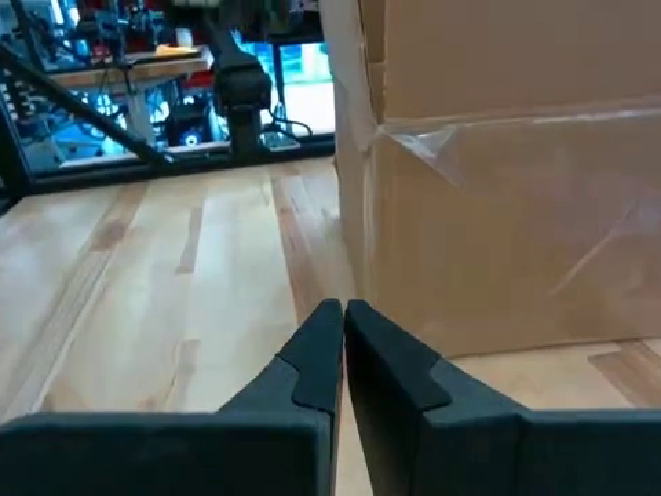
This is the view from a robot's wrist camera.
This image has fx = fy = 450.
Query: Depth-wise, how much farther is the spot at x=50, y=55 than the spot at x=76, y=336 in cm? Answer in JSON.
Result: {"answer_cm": 66.1}
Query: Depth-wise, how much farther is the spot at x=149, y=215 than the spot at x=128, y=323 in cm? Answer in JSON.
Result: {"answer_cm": 19.8}
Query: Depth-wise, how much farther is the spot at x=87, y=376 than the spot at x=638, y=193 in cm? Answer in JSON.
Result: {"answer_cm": 7.2}
